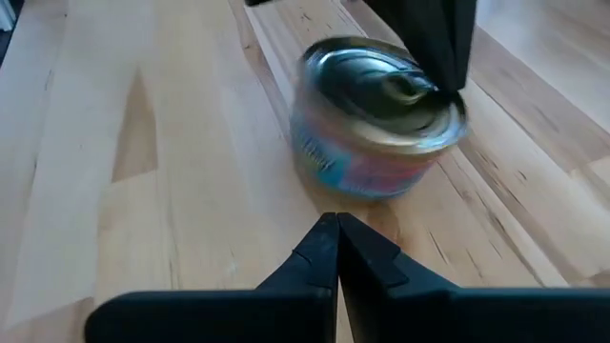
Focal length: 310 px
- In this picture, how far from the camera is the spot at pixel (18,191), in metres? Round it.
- The spot at pixel (18,191) sits about 0.20 metres away.
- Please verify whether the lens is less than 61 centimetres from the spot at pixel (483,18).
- Yes
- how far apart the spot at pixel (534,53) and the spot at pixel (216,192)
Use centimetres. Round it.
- Roughly 25 centimetres.
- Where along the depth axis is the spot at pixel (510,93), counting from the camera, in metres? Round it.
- 0.21 metres or so.
